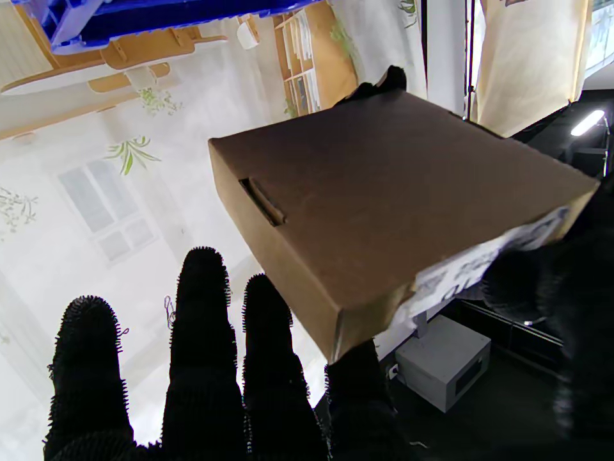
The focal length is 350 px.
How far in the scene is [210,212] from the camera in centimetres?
65.5

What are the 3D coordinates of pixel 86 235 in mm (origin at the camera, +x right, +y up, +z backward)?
(-327, -8, -492)

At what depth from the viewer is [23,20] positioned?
457 millimetres

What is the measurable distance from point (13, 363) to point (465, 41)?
2.11 metres

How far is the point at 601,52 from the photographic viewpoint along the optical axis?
11.889 feet

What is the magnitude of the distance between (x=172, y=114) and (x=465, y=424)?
231.6cm

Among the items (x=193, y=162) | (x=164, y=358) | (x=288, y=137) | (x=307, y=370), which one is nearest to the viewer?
(x=288, y=137)

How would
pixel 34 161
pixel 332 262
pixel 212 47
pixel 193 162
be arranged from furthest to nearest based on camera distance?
pixel 212 47
pixel 193 162
pixel 34 161
pixel 332 262

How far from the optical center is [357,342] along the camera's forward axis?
112mm

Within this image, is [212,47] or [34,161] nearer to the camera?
[34,161]

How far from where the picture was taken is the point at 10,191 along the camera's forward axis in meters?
0.43

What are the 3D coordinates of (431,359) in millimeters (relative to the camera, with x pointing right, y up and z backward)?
(772, -808, -2243)

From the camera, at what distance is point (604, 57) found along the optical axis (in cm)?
368.7

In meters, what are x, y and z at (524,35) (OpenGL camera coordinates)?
(1.392, 1.255, -2.366)

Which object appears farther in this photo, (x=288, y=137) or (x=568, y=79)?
(x=568, y=79)

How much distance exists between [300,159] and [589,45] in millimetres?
4352

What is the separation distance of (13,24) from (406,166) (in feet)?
1.96

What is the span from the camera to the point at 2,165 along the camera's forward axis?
0.43 meters

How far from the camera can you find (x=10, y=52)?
17.51 inches

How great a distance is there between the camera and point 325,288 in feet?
0.34

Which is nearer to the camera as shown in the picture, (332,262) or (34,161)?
(332,262)

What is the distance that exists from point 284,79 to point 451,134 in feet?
2.47
